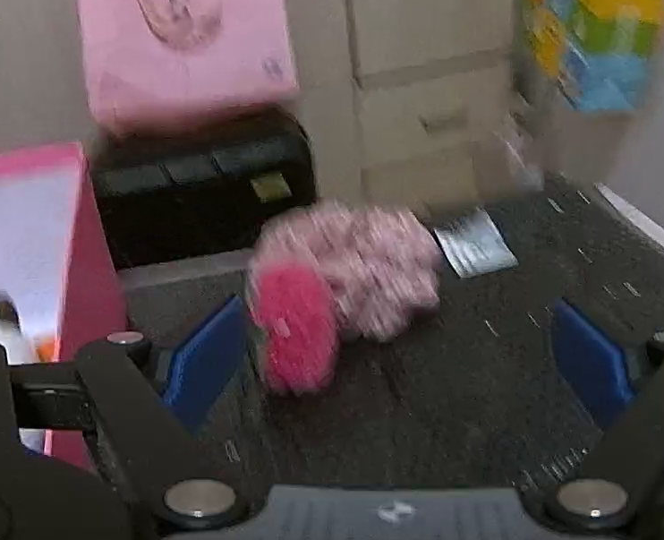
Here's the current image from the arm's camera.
Depth-wise, of pixel column 641, row 185 and pixel column 441, row 280, the nearer is pixel column 441, row 280.
Pixel column 319, row 124 appears at a camera distance of 47.4 inches.
Between pixel column 121, row 132 and pixel column 319, row 124, the distance is 15.1 inches.
Of pixel column 227, row 165 and pixel column 326, row 261, the more remote from the camera is pixel column 227, row 165.
Pixel column 140, row 8 is at a depth of 35.8 inches.
Pixel column 121, row 132 has a depth from the camera of 38.5 inches.
